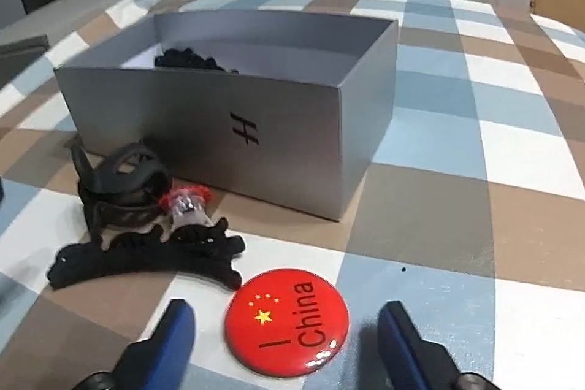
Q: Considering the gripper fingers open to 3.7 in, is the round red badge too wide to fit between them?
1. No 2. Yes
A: 1.
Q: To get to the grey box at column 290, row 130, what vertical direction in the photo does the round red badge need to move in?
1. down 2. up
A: 2.
